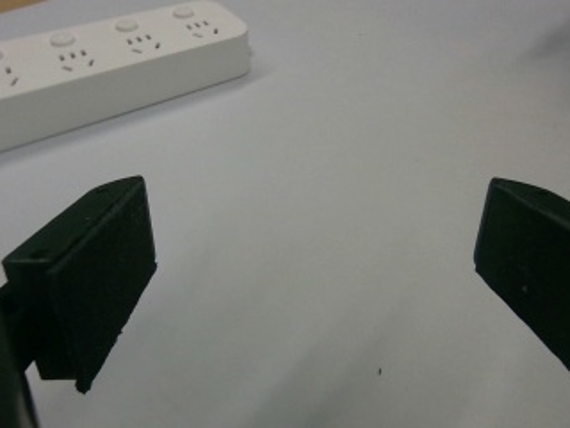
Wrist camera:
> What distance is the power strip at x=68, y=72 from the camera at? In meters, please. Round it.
0.22
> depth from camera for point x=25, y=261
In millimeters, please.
63
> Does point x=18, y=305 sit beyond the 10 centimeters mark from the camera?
no
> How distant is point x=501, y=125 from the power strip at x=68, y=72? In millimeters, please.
274
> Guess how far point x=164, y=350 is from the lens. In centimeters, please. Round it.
15
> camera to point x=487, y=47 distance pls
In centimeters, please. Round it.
33
